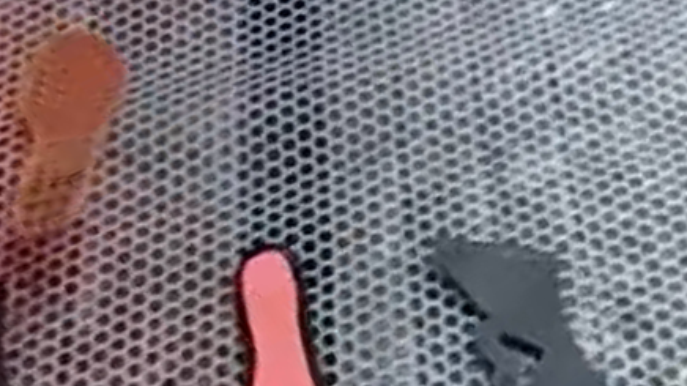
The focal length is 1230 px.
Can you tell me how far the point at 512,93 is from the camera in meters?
1.018

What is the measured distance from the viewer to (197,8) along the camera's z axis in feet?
3.608

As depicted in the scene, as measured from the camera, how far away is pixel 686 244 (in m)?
0.917

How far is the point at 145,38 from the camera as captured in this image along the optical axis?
1.083 metres

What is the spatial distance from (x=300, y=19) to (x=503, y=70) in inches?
7.27

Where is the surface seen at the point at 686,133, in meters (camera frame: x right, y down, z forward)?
(0.275, -0.048, 0.983)

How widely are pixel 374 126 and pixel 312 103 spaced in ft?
0.185

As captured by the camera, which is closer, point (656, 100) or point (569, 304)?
point (569, 304)

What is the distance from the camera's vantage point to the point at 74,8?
1.112 metres

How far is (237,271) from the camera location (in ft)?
3.071

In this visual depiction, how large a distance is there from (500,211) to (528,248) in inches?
1.53

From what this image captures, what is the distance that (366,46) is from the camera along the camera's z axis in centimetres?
105.7

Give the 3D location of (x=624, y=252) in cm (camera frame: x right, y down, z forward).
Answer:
(21.1, 4.5, 91.6)

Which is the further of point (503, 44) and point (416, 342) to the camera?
point (503, 44)

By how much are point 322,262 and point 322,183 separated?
0.075m

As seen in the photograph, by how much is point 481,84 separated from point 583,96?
0.085m

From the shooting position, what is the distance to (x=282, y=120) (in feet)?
3.314

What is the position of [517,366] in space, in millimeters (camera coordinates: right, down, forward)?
(123, 123, 866)

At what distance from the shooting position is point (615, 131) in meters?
0.988

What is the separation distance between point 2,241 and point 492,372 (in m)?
0.388
